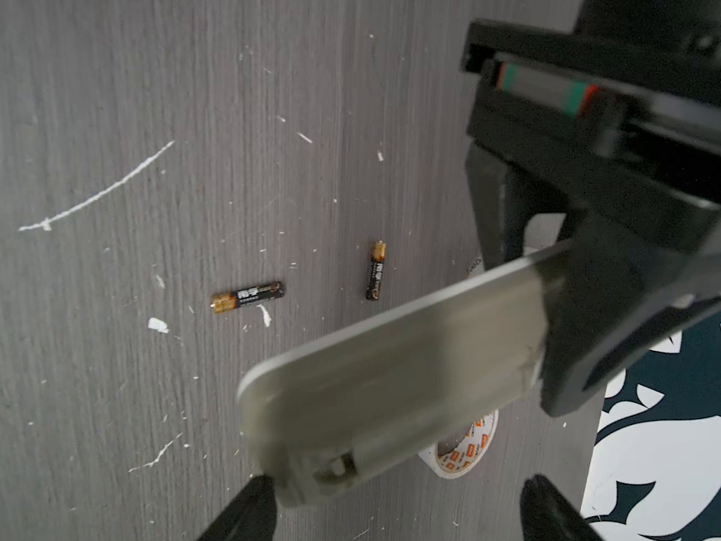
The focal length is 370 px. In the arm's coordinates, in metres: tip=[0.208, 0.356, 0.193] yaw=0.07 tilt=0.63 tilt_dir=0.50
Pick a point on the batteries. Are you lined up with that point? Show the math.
Batteries: pixel (247, 296)
Where the gripper would land, going straight down: (382, 477)
Offset right in the picture ≈ 0.004 m
Offset up in the picture ≈ 0.011 m
Picture right, in the arm's axes = (cos(yaw), sin(yaw)) = (cos(0.07), sin(0.07)) = (0.998, 0.070)
Picture up, in the arm's axes = (-sin(yaw), cos(yaw)) = (-0.070, 0.998)
Move = offset right × picture right + offset up × picture up = 0.004 × (0.998, 0.070) + 0.011 × (-0.070, 0.998) = (0.003, 0.011) m
New position = tip + move = (0.208, 0.356) + (0.003, 0.011) = (0.211, 0.367) m
Distance to move = √(0.003² + 0.011²) = 0.011 m
Lined up (within 0.02 m)? 0.011 < 0.02, so yes
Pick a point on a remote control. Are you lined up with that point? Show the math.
Remote control: pixel (389, 371)
Where the gripper would land, going straight down: (382, 477)
Offset right in the picture ≈ 0.000 m
Offset up in the picture ≈ 0.030 m
Picture right, in the arm's axes = (cos(yaw), sin(yaw)) = (cos(0.07), sin(0.07)) = (0.998, 0.070)
Picture up, in the arm's axes = (-sin(yaw), cos(yaw)) = (-0.070, 0.998)
Move = offset right × picture right + offset up × picture up = 0.000 × (0.998, 0.070) + 0.030 × (-0.070, 0.998) = (-0.002, 0.030) m
New position = tip + move = (0.208, 0.356) + (-0.002, 0.030) = (0.206, 0.386) m
Distance to move = √((-0.002)² + 0.030²) = 0.030 m
Lined up (within 0.02 m)? 0.030 ≥ 0.02, so no
